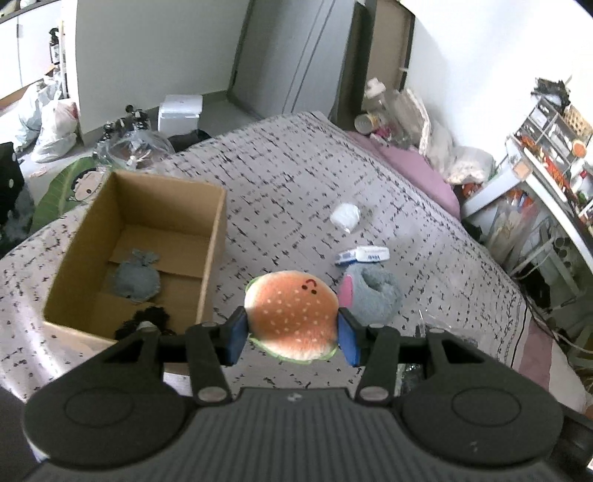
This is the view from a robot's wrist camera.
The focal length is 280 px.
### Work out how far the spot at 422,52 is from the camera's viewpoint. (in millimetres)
749 mm

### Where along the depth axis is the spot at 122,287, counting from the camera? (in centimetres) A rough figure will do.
28 cm

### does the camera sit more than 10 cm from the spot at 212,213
yes

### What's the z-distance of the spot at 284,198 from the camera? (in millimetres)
451 mm

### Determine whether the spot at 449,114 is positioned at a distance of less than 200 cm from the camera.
yes

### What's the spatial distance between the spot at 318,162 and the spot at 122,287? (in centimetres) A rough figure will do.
41 cm

